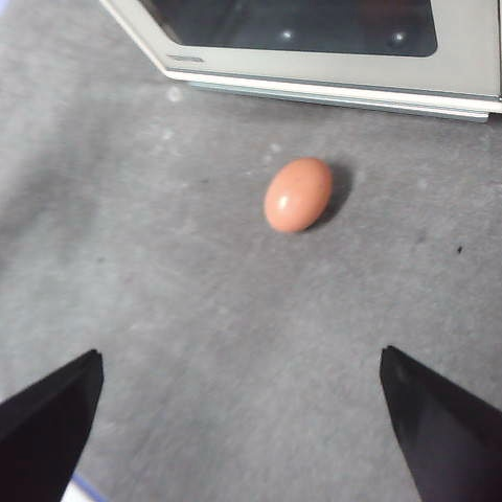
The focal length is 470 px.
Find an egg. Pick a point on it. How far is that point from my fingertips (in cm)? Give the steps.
Where the fingertips would meet: pixel (245, 362), depth: about 12.3 cm
Egg: pixel (299, 190), depth: about 32.6 cm
Ahead = object depth - fingertip depth = 32.6 - 12.3 = 20.3 cm
Right of the fingertips: about 3.9 cm
Down from the fingertips: about -7.0 cm
Distance = sqrt(ahead^2 + right^2 + down^2) = sqrt(20.3^2 + 3.9^2 + (-7.0)^2) = 21.8 cm
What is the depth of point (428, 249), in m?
0.307
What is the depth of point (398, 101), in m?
0.329
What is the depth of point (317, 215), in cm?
33.6
